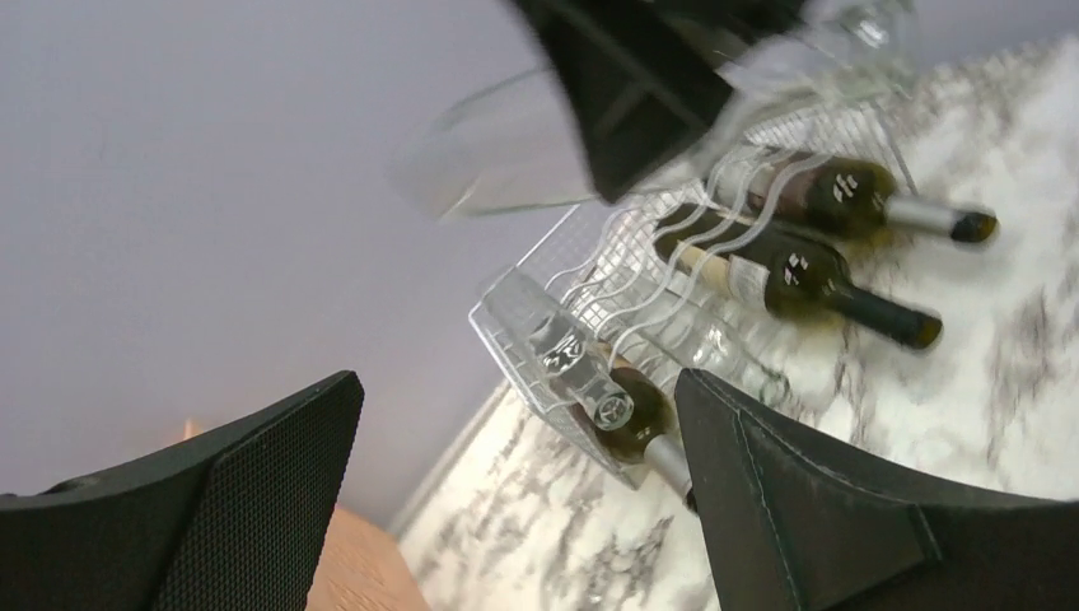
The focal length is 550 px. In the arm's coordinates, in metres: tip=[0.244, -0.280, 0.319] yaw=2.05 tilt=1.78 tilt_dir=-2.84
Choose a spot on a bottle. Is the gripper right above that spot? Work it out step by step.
Bottle: at (784, 274)
Spot straight below the gripper: below the image
Gap right in the image ≈ 0.079 m
Gap up in the image ≈ 0.270 m
Image right, in the arm's axes = (cos(yaw), sin(yaw)) = (cos(2.05), sin(2.05)) = (-0.461, 0.887)
Image up, in the arm's axes = (-sin(yaw), cos(yaw)) = (-0.887, -0.461)
Move = gap right × image right + gap up × image up = 0.079 × (-0.461, 0.887) + 0.270 × (-0.887, -0.461) = (-0.276, -0.054) m
Goal = tip + move = (0.244, -0.280) + (-0.276, -0.054) = (-0.032, -0.334) m
Distance to move = √((-0.276)² + (-0.054)²) = 0.281 m
Lined up (within 0.02 m)? 0.281 ≥ 0.02, so no
